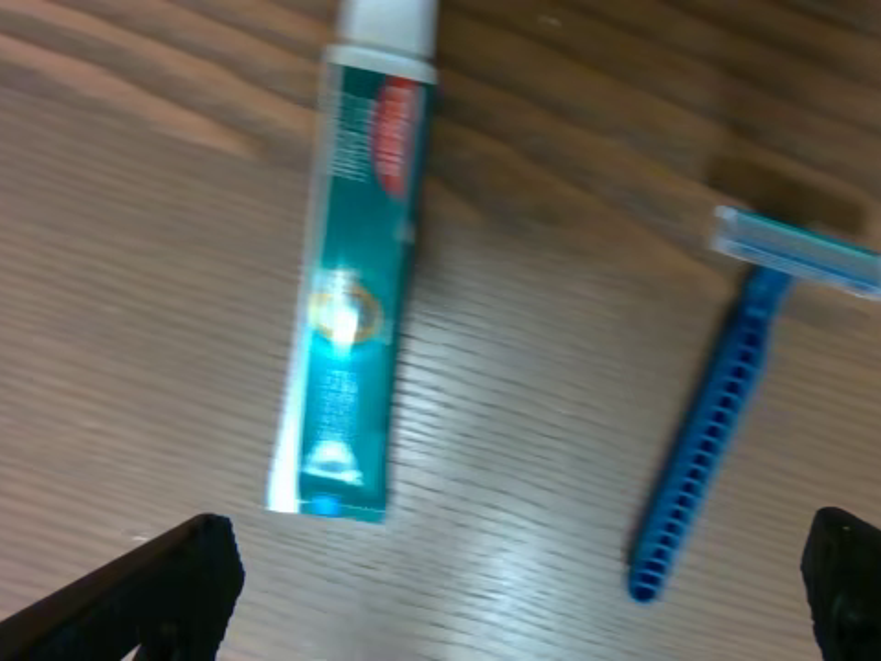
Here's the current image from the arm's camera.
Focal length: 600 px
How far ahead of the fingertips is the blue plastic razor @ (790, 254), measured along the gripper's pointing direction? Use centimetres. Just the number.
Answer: 6.1
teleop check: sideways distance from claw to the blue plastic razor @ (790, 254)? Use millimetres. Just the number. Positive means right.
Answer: 66
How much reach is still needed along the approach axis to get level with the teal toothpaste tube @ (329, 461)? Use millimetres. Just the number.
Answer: 58
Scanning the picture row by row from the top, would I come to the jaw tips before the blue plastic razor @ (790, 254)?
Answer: no
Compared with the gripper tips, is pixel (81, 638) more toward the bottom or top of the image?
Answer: bottom
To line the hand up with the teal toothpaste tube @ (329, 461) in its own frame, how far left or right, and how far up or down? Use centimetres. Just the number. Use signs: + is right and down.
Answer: (-4.8, 3.0)
